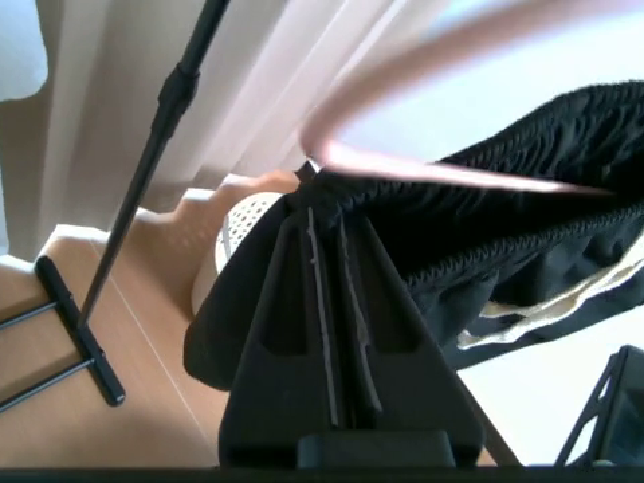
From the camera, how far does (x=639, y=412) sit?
0.48m

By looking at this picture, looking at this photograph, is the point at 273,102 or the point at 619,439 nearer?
the point at 619,439

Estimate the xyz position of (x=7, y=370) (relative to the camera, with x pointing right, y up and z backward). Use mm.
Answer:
(-673, -277, -888)

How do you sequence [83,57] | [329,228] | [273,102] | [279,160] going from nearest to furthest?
[329,228] → [83,57] → [273,102] → [279,160]

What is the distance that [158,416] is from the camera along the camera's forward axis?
1.03 metres

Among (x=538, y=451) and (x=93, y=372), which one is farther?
(x=538, y=451)

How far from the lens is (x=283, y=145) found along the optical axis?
4.752ft

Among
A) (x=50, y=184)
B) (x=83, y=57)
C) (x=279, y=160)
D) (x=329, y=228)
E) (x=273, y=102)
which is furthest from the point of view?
(x=279, y=160)

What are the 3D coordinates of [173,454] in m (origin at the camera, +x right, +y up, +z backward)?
(-0.350, -0.501, -1.008)

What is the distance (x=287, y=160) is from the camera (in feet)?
5.23

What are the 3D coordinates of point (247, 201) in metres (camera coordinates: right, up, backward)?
(-0.189, 0.101, -1.103)

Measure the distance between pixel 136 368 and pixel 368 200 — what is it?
1.09 meters

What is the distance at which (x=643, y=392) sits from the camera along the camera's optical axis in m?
0.50

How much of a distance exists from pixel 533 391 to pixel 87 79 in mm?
1437

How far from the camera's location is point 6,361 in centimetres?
89.4

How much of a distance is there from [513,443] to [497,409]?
0.12 m

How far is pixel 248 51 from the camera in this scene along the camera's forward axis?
2.785 feet

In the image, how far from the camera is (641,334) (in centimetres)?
117.0

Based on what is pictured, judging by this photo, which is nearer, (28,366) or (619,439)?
(619,439)

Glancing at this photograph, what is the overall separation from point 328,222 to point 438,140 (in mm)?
1364

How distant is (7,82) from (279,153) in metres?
1.06

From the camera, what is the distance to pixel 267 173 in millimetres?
1586

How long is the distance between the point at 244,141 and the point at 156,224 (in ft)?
1.21
